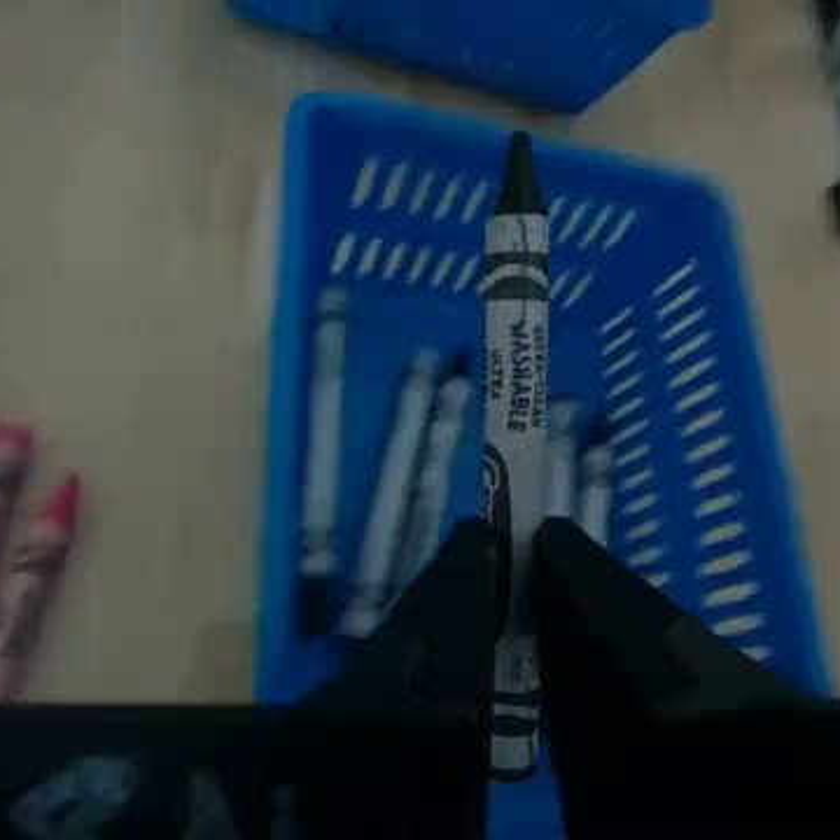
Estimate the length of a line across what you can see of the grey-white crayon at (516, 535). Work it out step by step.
Real size ~ 8.7 cm
Edge pixels: (516, 134), (516, 780)
Apparent size = 780 - 134 = 646 px
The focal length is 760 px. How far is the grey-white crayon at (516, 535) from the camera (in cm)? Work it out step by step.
Depth = focal length * real size / apparent size = 760 * 8.7 / 646 = 10.2 cm
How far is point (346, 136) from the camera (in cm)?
16.9
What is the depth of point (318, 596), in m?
0.173
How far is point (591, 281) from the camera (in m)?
0.219
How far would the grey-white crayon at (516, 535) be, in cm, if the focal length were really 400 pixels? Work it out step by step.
Depth = focal length * real size / apparent size = 400 * 8.7 / 646 = 5.4 cm
